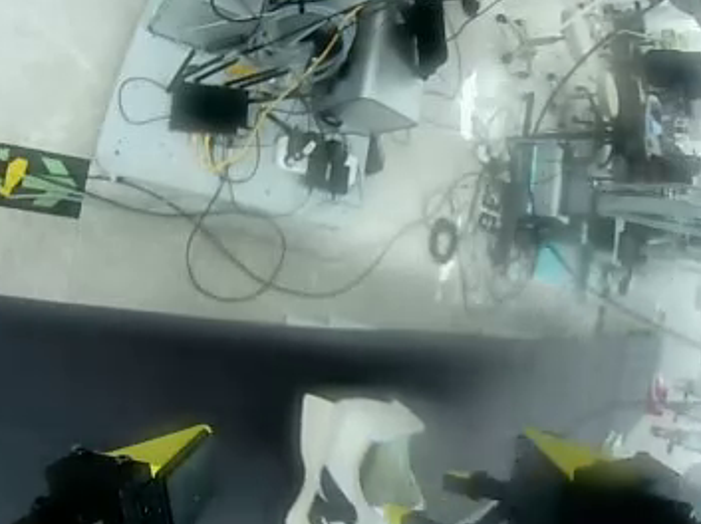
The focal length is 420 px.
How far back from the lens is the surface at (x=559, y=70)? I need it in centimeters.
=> The surface at (x=559, y=70) sits about 265.2 centimeters away.
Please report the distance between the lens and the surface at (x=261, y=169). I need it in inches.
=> That's 42.7 inches.
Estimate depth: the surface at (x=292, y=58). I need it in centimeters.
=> That's 101.6 centimeters.
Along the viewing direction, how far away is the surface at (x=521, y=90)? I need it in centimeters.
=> The depth is 224.7 centimeters.
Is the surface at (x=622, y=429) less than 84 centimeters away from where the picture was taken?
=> no
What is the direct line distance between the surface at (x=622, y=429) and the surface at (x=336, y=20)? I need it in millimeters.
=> It comes to 2336 millimeters.
